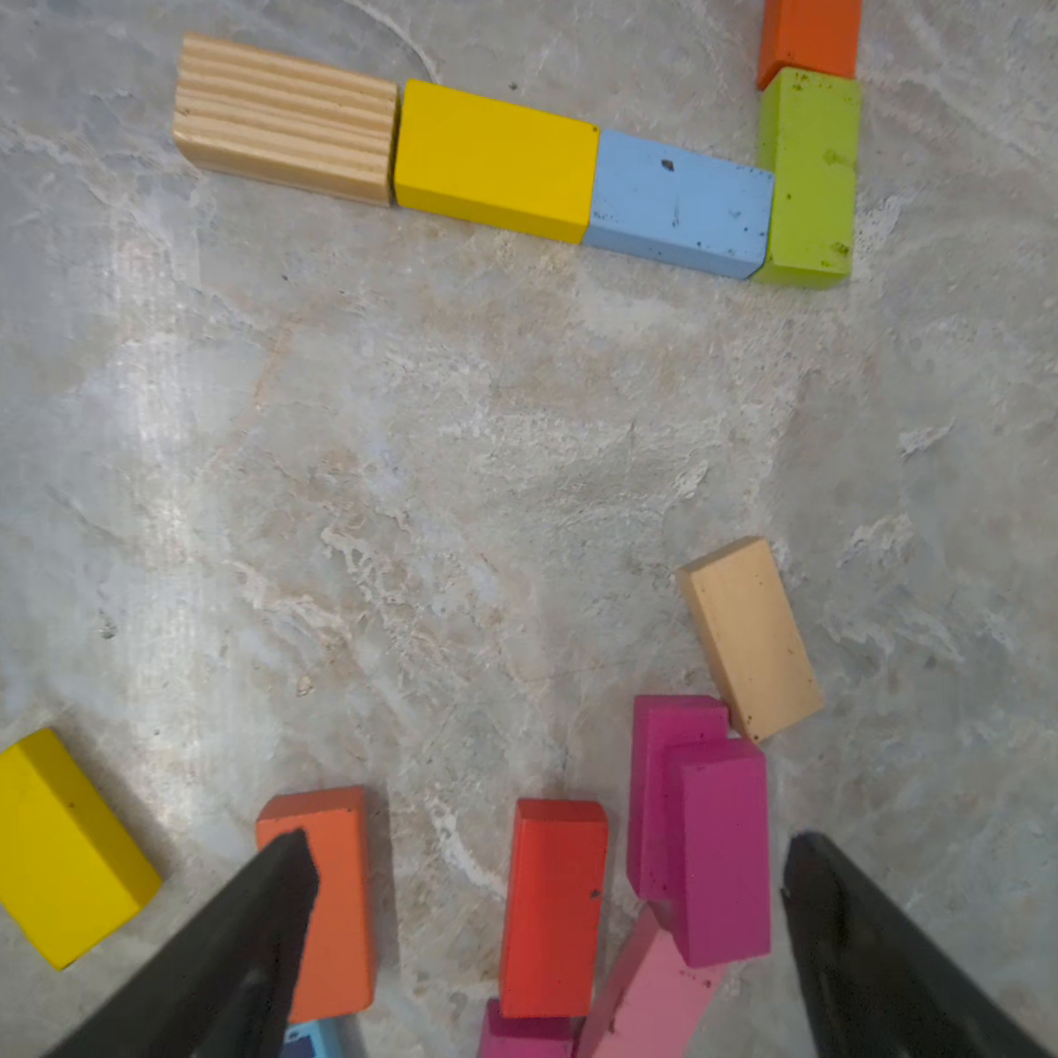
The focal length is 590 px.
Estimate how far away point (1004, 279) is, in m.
0.230
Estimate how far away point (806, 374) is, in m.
0.217
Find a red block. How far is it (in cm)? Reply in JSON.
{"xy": [555, 914], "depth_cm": 19.3}
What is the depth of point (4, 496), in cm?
17.6
